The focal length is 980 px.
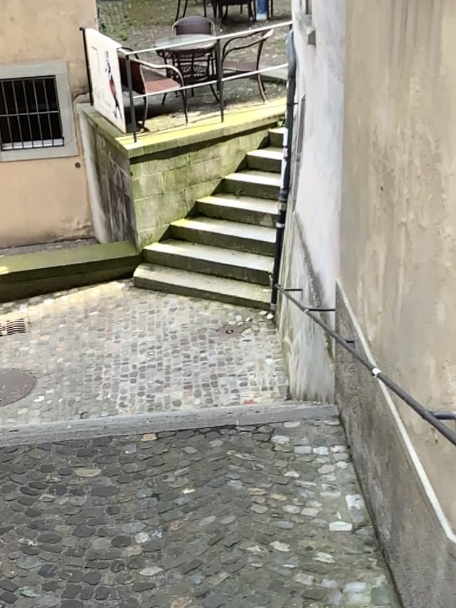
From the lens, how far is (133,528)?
458 cm

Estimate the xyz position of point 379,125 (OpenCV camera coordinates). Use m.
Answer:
(0.59, -0.69, 3.87)

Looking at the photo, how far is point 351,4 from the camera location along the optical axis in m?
4.17

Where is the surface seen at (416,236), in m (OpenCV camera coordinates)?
(0.65, -0.23, 3.43)

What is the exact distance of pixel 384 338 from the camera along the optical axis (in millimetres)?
4037

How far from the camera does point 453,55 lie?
9.40ft

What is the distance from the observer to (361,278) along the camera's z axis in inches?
172

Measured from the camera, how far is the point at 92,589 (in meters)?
4.20

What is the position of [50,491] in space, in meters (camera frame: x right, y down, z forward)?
(-0.89, 0.94, 4.89)

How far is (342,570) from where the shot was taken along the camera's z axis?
425cm

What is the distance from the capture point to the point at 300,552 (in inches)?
173

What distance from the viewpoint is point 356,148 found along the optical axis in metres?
4.30
